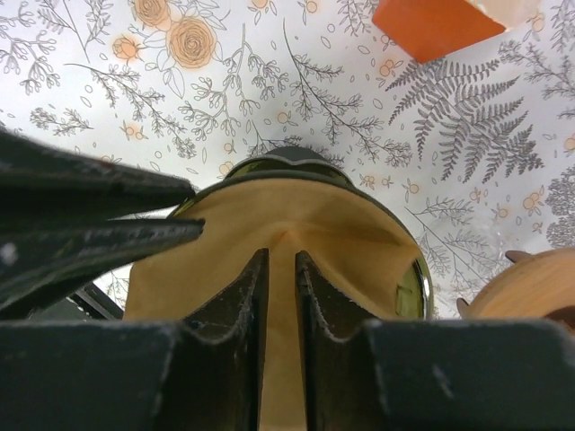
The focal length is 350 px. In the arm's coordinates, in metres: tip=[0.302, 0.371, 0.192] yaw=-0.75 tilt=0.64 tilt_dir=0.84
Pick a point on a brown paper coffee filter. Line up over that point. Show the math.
Brown paper coffee filter: at (358, 246)
Going straight down, the gripper lands at: (283, 188)
Offset right in the picture: about 0.027 m
Offset up in the picture: about 0.013 m (measured in the arm's xy plane; from this camera angle, the point appears below the landing spot)
Picture right, in the arm's axes = (cos(yaw), sin(yaw)) = (cos(-0.75), sin(-0.75)) = (0.732, -0.682)
Picture up, in the arm's axes = (-sin(yaw), cos(yaw)) = (0.682, 0.732)
Move = offset right * picture right + offset up * picture up = 0.027 * (0.732, -0.682) + 0.013 * (0.682, 0.732) = (0.029, -0.009) m
Target = tip + move = (0.302, 0.371) + (0.029, -0.009) = (0.331, 0.362) m
Length of the move = sqrt(0.029^2 + (-0.009)^2) = 0.030 m
Already lined up (within 0.02 m)? 0.030 >= 0.02, so no
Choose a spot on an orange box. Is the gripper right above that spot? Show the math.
Orange box: at (429, 29)
Going straight down, the gripper lands at: (283, 188)
Offset right in the picture: about 0.095 m
Offset up in the picture: about 0.116 m
Picture right, in the arm's axes = (cos(yaw), sin(yaw)) = (cos(-0.75), sin(-0.75)) = (0.732, -0.682)
Picture up, in the arm's axes = (-sin(yaw), cos(yaw)) = (0.682, 0.732)
Move = offset right * picture right + offset up * picture up = 0.095 * (0.732, -0.682) + 0.116 * (0.682, 0.732) = (0.149, 0.020) m
Target = tip + move = (0.302, 0.371) + (0.149, 0.020) = (0.451, 0.391) m
Length of the move = sqrt(0.149^2 + 0.020^2) = 0.150 m
Lined up (within 0.02 m)? 0.150 >= 0.02, so no
